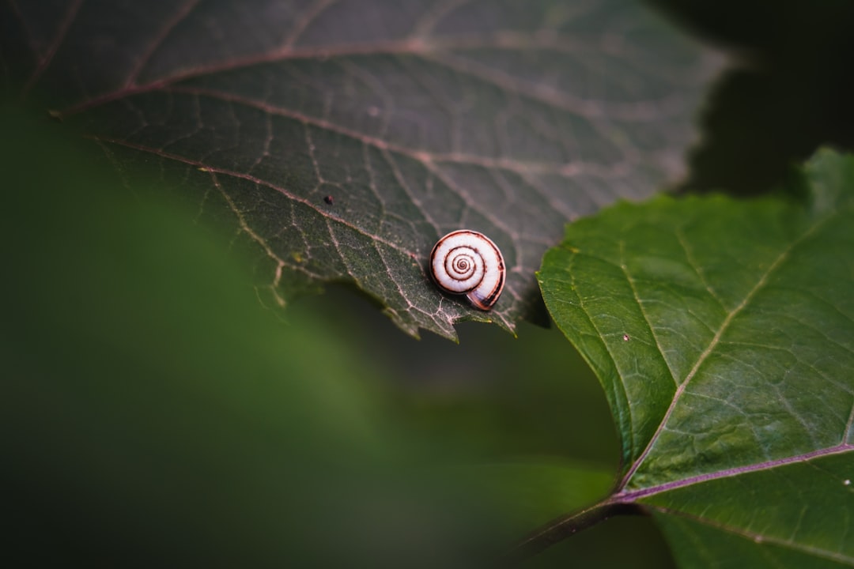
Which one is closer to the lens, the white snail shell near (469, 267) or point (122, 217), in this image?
point (122, 217)
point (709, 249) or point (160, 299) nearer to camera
point (160, 299)
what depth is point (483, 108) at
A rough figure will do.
18 cm
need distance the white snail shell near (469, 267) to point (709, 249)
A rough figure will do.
5 cm
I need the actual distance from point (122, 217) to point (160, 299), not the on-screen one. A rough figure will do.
1 cm
